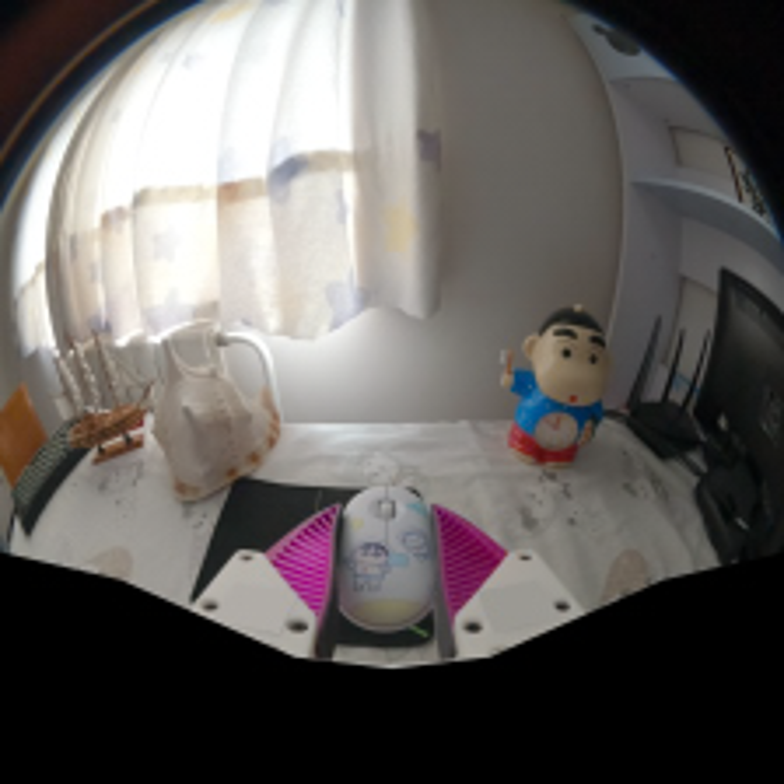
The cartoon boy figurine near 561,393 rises 21 cm from the tabletop.
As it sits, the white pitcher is 15 cm tall.
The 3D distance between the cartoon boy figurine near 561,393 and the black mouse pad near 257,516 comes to 40 cm.
